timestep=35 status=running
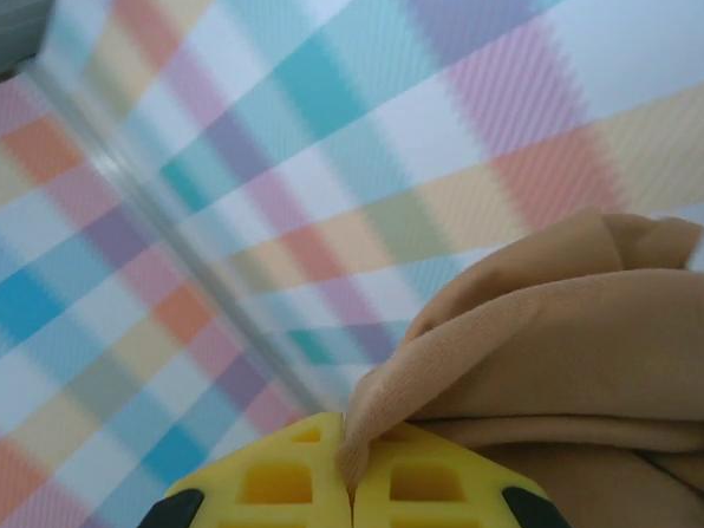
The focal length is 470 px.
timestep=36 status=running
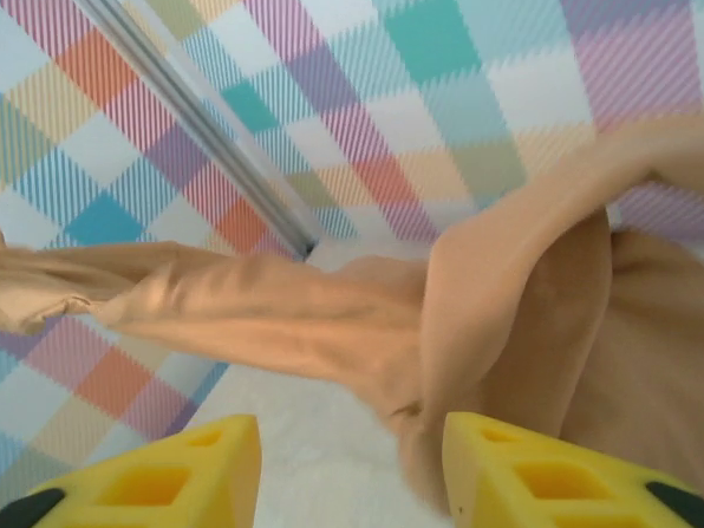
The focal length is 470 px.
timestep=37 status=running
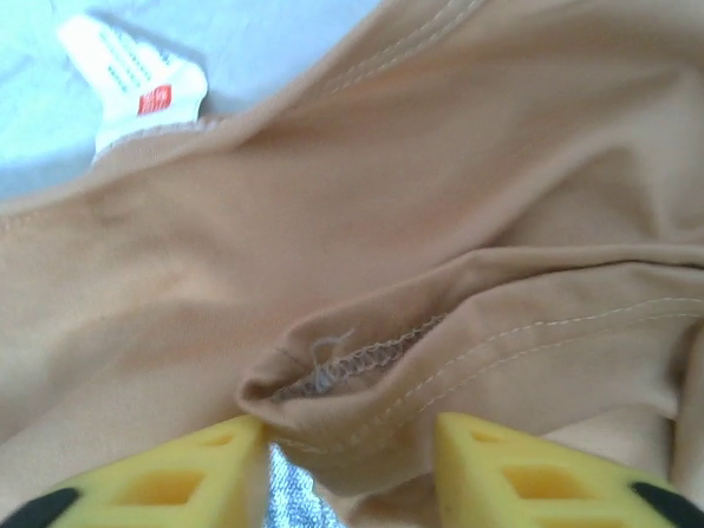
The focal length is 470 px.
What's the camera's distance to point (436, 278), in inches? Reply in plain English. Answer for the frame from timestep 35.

Depth: 21.6 inches.

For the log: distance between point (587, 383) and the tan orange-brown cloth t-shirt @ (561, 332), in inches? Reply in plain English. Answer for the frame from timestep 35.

Roughly 0.6 inches in a straight line.

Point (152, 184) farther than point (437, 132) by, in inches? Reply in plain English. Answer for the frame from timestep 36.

Estimated 7.5 inches.

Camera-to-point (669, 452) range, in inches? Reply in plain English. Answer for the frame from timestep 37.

Close to 4.5 inches.

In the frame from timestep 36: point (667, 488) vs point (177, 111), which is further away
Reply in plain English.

Farther: point (177, 111)

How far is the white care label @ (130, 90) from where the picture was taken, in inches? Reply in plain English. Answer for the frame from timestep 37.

Roughly 4.3 inches from the viewpoint.

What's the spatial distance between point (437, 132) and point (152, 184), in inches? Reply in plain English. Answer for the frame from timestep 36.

Roughly 18.9 inches in a straight line.

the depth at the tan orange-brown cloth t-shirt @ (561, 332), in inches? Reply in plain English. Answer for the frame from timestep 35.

The camera is 3.3 inches from the tan orange-brown cloth t-shirt @ (561, 332).

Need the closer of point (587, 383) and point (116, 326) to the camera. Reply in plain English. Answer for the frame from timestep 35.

point (587, 383)

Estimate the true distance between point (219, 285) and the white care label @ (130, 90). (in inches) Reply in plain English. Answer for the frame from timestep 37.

Looks like 2.0 inches.

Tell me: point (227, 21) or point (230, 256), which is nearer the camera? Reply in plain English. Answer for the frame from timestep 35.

Point (227, 21) is the nearer one.

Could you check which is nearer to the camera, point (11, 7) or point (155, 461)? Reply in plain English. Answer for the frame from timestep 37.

It's point (155, 461).

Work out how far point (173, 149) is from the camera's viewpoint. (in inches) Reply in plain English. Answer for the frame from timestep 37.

It's 4.0 inches away.

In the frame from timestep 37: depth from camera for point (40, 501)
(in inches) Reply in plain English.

It's 2.4 inches away.

